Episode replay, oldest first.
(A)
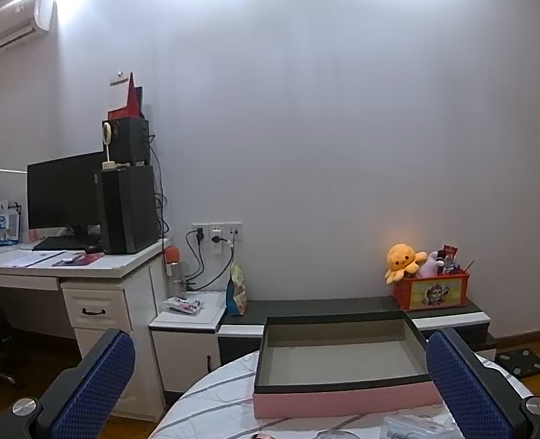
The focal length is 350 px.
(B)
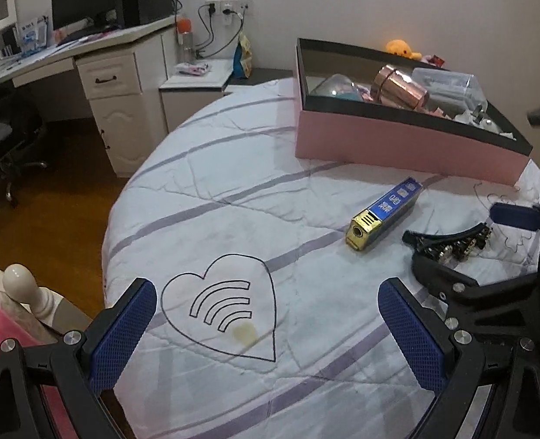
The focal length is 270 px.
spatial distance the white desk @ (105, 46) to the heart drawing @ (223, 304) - 3.4 ft
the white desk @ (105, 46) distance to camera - 2.3 ft
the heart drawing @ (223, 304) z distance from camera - 0.4 ft
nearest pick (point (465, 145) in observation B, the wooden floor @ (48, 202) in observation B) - point (465, 145) in observation B
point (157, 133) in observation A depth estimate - 5.3 ft
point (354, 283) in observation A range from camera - 5.3 ft
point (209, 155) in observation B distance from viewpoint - 0.7 ft
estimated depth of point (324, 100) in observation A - 5.0 ft
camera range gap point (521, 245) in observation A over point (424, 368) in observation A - 3.4 ft
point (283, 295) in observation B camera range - 0.5 ft
